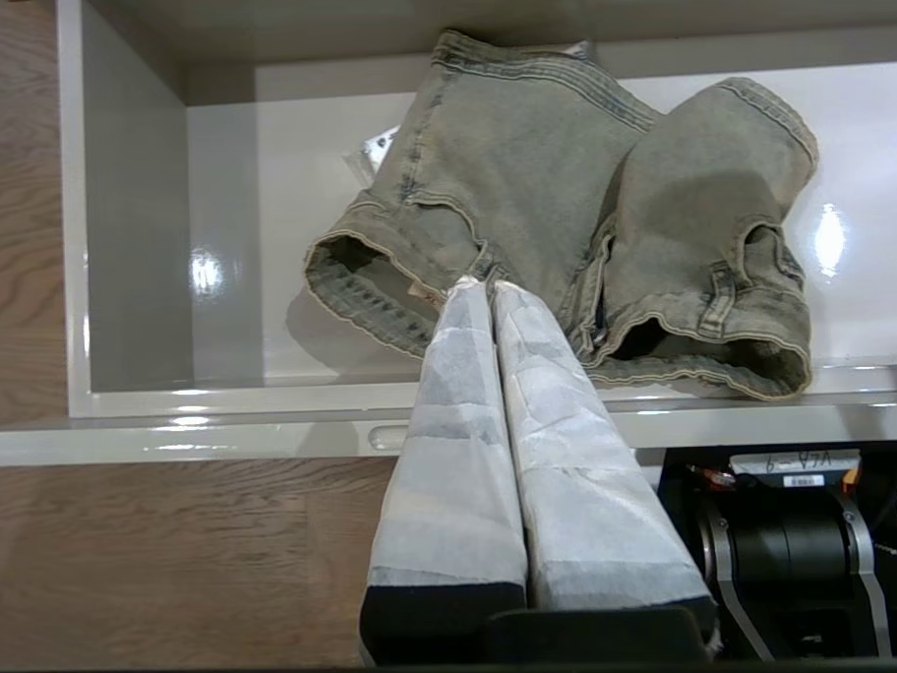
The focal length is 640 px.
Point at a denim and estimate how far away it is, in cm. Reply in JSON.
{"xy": [549, 202], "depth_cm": 45.4}
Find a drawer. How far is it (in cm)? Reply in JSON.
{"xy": [126, 219], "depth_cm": 41.1}
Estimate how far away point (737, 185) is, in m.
0.373
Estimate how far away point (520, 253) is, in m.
0.422
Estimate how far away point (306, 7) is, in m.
0.431
